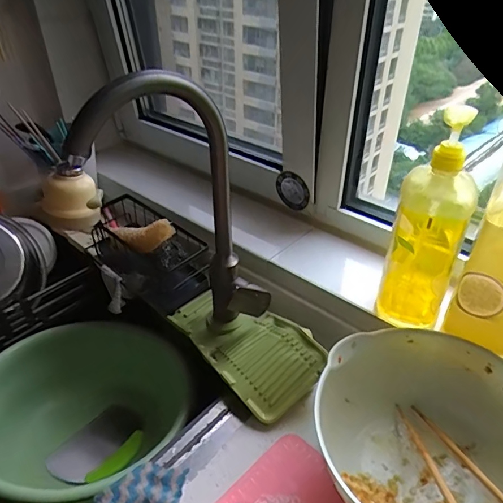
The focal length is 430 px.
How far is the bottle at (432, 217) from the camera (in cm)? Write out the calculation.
Opposite edges: (459, 104), (409, 328)
Actual size ≈ 28.3 cm
Size in pixels = √((459 − 409)² + (328 − 104)²) = 230 px
Depth = focal length × actual size / size in pixels = 430 × 28.3 / 230 = 52.9 cm
